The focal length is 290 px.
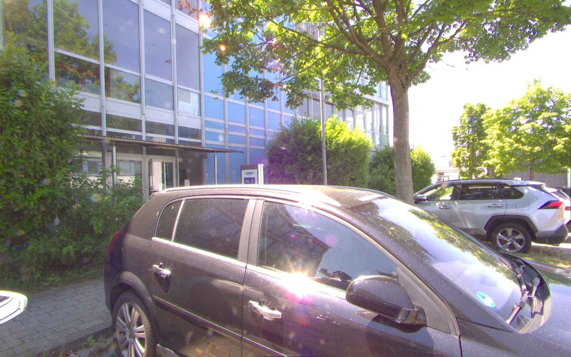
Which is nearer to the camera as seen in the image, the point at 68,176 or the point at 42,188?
the point at 42,188

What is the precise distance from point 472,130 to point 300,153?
21.0 meters

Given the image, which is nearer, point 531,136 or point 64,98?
point 64,98

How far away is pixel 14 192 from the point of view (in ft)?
12.8

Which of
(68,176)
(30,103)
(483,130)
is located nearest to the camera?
(30,103)

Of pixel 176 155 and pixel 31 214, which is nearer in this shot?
pixel 31 214

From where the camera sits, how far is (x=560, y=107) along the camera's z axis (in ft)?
60.5

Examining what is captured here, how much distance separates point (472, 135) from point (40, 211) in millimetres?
28311

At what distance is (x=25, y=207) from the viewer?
415 cm

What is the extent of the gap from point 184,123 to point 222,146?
1900mm

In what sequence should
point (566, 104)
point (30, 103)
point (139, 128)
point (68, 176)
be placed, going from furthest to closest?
point (566, 104)
point (139, 128)
point (68, 176)
point (30, 103)

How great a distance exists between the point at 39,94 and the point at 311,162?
7.79 meters

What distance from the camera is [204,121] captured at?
11527 mm

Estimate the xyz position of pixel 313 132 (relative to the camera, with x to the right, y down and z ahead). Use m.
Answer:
(1.05, -1.88, 11.12)

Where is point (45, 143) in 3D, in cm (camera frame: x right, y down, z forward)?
(-351, -57, 427)

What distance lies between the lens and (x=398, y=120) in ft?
17.0

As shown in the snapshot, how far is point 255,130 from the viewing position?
13769 millimetres

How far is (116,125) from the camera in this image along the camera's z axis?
402 inches

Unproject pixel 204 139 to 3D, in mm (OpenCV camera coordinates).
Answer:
(-3217, -1694, 11555)

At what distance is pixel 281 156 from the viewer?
11.4m

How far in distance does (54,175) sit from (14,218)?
81 centimetres

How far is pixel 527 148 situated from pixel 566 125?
89.9 inches

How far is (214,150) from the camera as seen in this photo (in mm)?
9854
